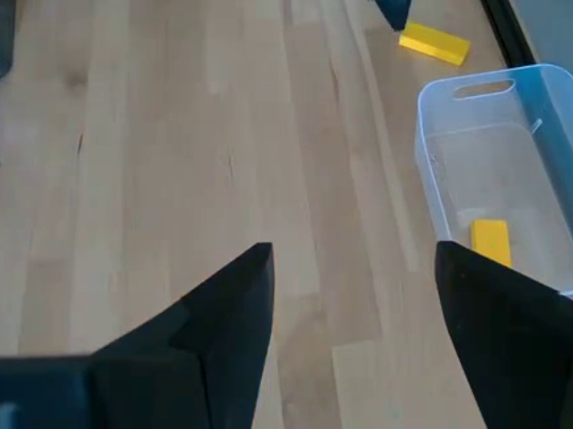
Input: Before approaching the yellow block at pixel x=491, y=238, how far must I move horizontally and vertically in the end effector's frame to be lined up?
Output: It's 14.4 cm to the right and 11.8 cm down in the gripper's frame.
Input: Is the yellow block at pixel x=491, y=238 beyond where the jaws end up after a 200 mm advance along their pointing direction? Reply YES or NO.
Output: YES
